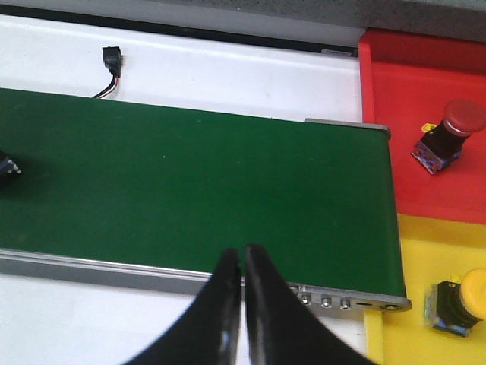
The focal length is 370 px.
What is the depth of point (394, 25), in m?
0.429
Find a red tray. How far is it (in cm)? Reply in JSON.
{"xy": [414, 74], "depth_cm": 47.5}
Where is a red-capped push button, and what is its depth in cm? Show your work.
Position in the image: (465, 119)
Opposite edges: (465, 99), (465, 136)
Size in pixels = 136 - 99 = 37 px
Real size ≈ 3.6 cm
Distance = focal length * real size / size in pixels = 370 * 3.6 / 37 = 36.0 cm
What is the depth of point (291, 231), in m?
0.289
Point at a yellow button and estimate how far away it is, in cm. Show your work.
Position in the image: (473, 285)
Opposite edges: (473, 270), (473, 315)
Size in pixels = 315 - 270 = 45 px
Real size ≈ 3.1 cm
Distance = focal length * real size / size in pixels = 370 * 3.1 / 45 = 25.5 cm
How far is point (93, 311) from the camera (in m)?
0.318
